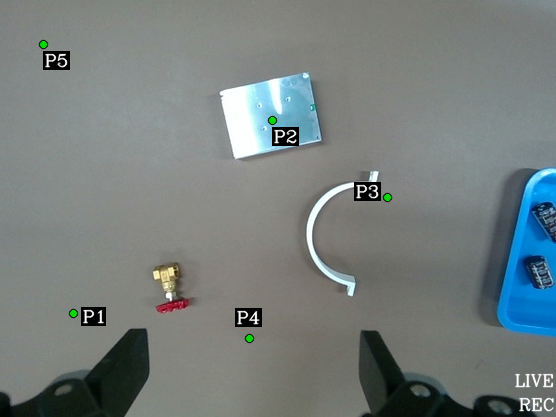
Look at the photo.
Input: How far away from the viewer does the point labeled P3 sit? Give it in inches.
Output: Approximately 22.6 inches.
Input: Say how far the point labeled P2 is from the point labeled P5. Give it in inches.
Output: I'd say 14.5 inches.
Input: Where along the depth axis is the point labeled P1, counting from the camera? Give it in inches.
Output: I'd estimate 23.5 inches.
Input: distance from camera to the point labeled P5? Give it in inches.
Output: 21.4 inches from the camera.
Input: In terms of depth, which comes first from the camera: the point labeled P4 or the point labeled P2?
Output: The closer one is the point labeled P2.
